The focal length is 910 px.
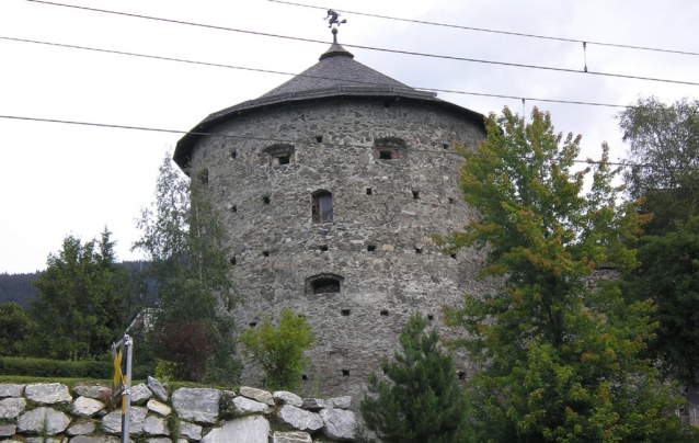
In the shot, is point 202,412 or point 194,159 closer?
point 202,412

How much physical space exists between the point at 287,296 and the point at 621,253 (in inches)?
310

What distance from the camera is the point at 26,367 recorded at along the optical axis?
639 inches

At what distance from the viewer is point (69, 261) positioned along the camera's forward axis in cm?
2197

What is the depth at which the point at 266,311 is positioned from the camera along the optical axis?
2220cm

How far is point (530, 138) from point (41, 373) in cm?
1138

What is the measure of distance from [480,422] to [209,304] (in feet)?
22.3

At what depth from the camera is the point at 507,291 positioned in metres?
18.9

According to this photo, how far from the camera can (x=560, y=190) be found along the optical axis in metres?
19.3

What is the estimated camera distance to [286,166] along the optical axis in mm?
23359

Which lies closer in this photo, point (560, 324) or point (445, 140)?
point (560, 324)

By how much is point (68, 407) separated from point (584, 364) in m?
9.62

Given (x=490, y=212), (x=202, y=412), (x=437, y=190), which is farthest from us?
(x=437, y=190)

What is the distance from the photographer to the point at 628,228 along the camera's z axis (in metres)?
19.6

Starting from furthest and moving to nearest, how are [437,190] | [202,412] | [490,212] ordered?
[437,190], [490,212], [202,412]

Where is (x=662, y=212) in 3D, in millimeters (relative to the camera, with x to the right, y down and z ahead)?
(8586, -256, 25016)

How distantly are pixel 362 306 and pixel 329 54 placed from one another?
871 cm

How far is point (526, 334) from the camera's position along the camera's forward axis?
19.0 meters

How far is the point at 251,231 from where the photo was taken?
23.2 metres

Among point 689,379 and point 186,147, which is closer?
point 689,379

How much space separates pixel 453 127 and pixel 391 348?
6455 millimetres

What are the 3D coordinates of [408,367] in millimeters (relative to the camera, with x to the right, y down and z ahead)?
(1013, 2528, 15750)

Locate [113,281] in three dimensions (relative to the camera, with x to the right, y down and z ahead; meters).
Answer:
(-5.75, 1.45, 22.19)
